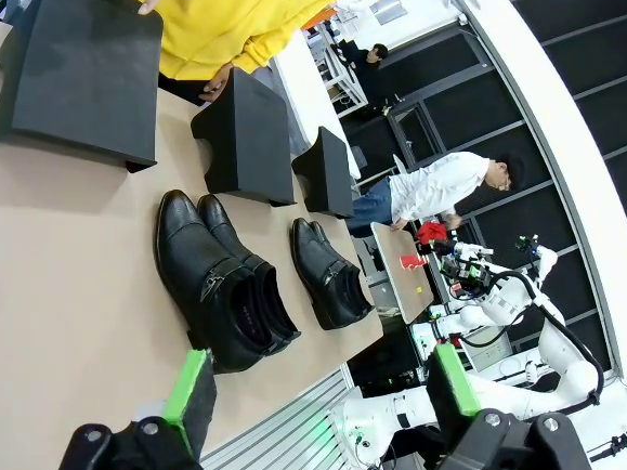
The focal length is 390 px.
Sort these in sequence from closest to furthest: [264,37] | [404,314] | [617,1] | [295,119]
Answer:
[264,37]
[295,119]
[404,314]
[617,1]

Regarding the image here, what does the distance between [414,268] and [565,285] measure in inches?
88.62

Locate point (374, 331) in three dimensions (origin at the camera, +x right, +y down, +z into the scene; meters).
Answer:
(0.182, 0.292, 1.152)

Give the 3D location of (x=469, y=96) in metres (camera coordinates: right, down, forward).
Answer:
(1.778, -1.600, 4.087)

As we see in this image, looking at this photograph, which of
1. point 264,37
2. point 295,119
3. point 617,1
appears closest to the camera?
point 264,37

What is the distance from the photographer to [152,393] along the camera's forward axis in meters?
0.406

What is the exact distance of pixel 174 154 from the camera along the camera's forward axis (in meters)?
0.631

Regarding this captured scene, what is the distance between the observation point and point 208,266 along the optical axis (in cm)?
48.8

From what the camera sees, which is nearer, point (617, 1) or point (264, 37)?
point (264, 37)

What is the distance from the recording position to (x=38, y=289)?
328mm

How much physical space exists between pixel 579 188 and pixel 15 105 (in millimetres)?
4227

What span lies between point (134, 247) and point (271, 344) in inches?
8.71

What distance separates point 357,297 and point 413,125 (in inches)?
156.90

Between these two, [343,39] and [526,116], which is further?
[343,39]

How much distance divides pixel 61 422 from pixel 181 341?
0.210 meters

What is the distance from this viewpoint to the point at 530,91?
353.8 centimetres

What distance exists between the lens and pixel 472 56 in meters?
4.047

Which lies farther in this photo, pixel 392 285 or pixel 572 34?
pixel 572 34

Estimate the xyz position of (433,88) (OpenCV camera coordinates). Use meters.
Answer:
(1.403, -1.739, 4.269)

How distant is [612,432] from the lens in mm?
2275

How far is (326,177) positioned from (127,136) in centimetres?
67.4

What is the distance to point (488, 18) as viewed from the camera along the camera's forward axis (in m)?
3.719

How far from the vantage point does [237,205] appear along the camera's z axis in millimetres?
755
